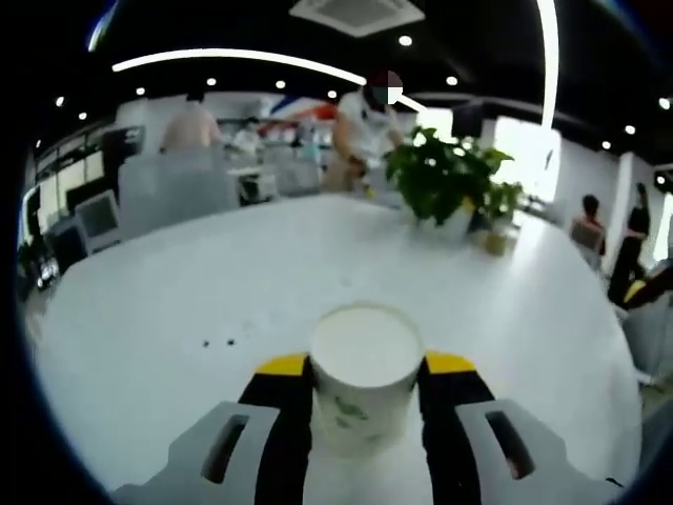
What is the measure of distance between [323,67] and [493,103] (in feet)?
11.276

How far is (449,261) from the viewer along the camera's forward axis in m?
0.474

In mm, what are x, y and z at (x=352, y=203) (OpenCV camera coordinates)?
(-28, -228, 901)

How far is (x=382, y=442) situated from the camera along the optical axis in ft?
0.332

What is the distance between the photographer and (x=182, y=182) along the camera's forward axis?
1.858ft

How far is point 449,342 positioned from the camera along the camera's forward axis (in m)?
0.256

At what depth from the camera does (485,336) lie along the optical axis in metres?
0.265

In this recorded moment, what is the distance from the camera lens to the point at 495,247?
0.524 meters

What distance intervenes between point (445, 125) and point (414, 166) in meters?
5.318

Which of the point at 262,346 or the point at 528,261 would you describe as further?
the point at 528,261

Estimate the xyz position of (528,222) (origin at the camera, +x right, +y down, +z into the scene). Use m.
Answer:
(1.047, -0.228, 1.090)

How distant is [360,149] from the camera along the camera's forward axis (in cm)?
112.3

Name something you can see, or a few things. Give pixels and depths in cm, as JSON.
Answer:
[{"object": "paper cup", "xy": [365, 379], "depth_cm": 7.9}, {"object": "white table", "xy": [189, 274], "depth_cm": 33.4}]

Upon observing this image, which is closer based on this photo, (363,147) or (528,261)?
(528,261)

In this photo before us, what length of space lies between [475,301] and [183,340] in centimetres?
44.2

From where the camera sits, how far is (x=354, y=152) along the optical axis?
44.40 inches

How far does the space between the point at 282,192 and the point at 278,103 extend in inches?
136.11

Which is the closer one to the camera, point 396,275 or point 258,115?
point 396,275
